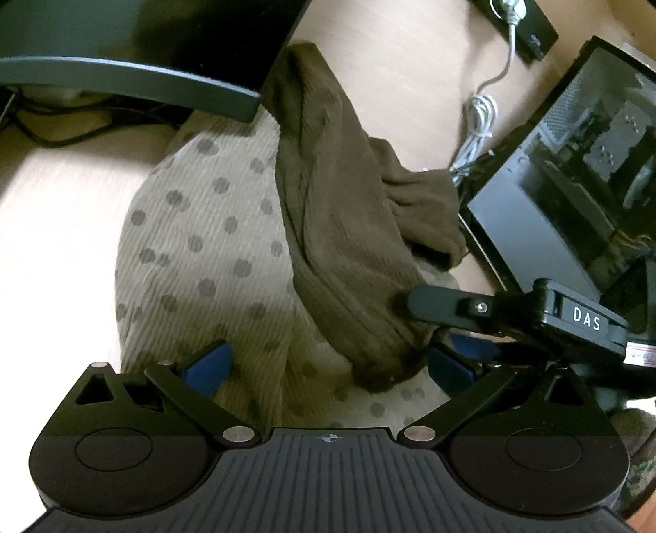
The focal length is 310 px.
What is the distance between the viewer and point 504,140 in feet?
1.24

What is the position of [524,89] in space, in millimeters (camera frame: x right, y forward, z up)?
(312, 345, 303)

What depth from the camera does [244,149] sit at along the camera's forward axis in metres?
0.14

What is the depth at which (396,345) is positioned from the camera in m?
0.16

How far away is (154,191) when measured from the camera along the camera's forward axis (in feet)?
0.40

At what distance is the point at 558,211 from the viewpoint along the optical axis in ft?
0.97

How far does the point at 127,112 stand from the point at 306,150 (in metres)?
0.19

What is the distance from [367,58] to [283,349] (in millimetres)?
342

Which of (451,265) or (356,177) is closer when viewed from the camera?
(356,177)

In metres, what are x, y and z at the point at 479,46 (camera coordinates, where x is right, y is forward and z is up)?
(0.205, 0.292, 0.319)

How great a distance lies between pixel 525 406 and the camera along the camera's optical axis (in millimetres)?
63

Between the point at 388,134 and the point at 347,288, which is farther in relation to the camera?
the point at 388,134

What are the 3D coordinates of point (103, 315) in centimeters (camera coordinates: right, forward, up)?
(-11.6, 12.1, -2.0)

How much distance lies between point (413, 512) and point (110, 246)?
190 mm

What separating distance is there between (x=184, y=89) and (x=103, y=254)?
4.02 inches

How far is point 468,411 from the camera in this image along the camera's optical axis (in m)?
0.07

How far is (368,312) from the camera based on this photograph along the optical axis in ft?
0.54

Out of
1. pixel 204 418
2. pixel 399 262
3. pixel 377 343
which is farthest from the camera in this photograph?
pixel 399 262

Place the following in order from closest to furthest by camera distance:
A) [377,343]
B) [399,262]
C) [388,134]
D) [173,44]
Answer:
[173,44] < [377,343] < [399,262] < [388,134]

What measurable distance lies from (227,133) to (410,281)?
0.14 metres

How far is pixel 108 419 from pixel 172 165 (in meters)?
0.12

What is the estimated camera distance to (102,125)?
18.9 cm

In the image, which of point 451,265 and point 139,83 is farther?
point 451,265
